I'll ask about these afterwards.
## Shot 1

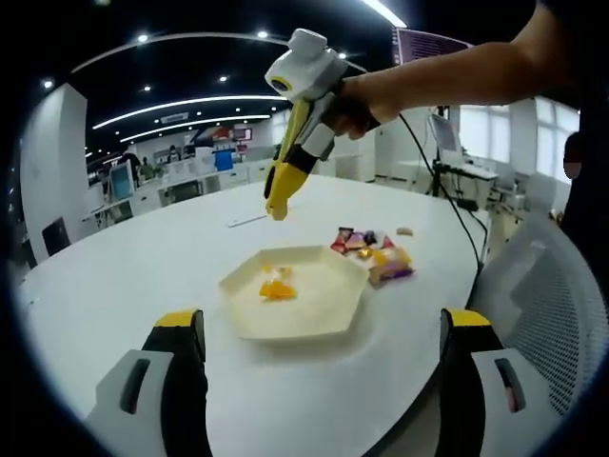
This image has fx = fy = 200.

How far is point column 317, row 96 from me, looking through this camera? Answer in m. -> About 0.19 meters
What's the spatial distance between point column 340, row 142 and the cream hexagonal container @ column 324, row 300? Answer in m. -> About 4.71 meters
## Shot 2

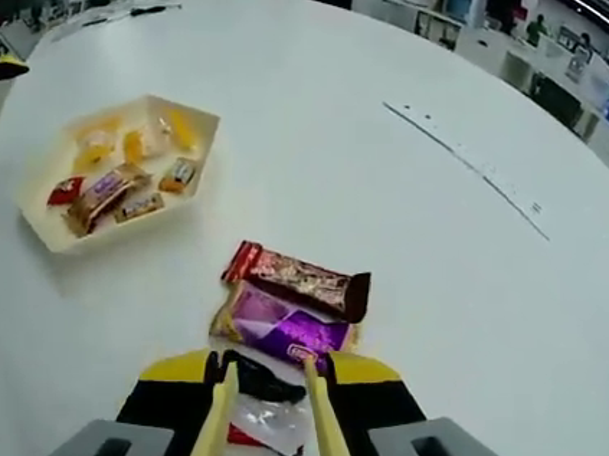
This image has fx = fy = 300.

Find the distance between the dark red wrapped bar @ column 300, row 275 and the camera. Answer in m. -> About 0.20 meters
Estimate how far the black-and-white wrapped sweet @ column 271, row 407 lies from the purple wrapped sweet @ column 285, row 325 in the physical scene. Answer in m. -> About 0.05 meters
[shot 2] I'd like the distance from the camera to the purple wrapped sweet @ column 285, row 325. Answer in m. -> About 0.17 meters
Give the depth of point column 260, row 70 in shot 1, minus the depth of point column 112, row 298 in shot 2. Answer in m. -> 3.31 meters
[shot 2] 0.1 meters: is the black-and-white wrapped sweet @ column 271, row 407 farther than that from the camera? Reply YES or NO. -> YES
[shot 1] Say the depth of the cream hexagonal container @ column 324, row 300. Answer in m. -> About 0.28 meters
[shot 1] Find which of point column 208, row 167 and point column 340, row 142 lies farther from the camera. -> Point column 340, row 142
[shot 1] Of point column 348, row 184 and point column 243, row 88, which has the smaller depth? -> Point column 348, row 184
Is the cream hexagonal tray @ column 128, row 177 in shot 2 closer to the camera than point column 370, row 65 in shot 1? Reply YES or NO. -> YES
